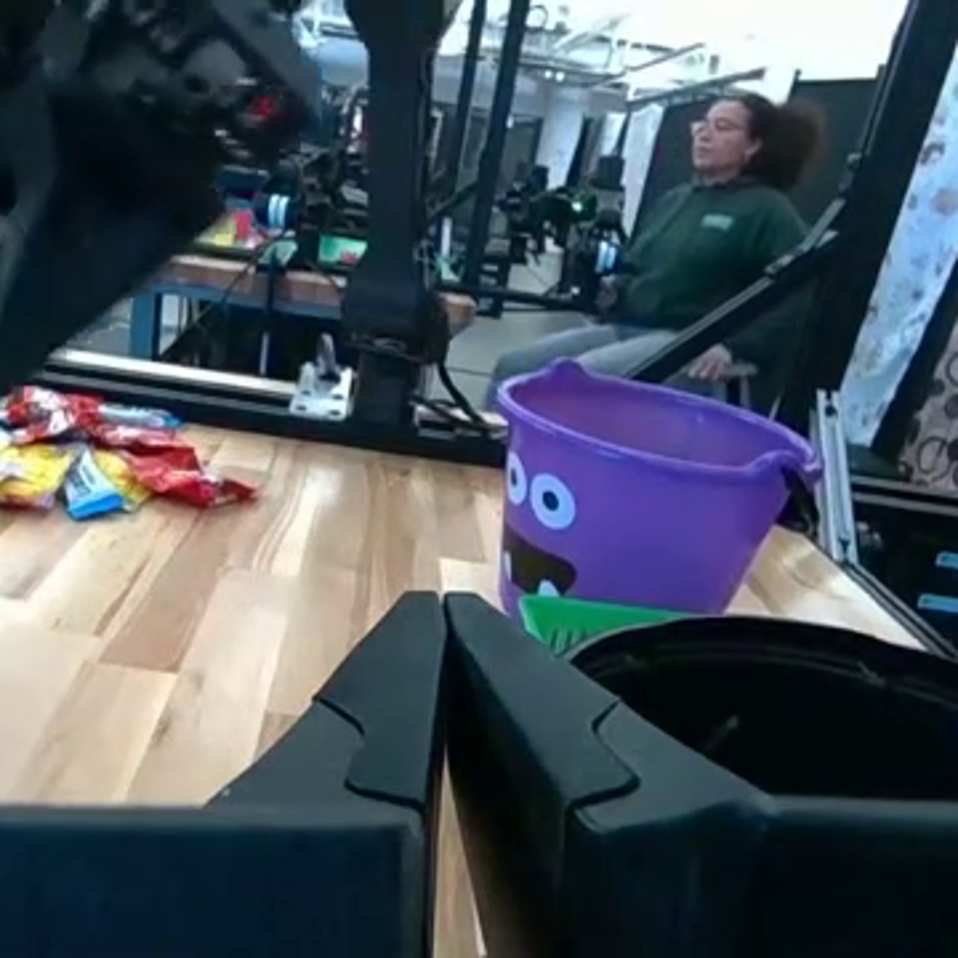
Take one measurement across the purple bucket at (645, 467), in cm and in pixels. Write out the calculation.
Real size ≈ 13.1 cm
Edge pixels: (508, 491), (790, 487)
Size in pixels = √((790 − 508)² + (491 − 487)²) = 282 px
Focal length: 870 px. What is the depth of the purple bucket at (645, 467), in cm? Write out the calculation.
Depth = focal length × real size ÷ size in pixels = 870 × 13.1 ÷ 282 = 40.4 cm
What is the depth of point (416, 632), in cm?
9.1
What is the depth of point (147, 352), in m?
1.878
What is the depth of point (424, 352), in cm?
74.3
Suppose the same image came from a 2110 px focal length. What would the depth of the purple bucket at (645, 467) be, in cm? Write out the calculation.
Depth = focal length × real size ÷ size in pixels = 2110 × 13.1 ÷ 282 = 98.0 cm
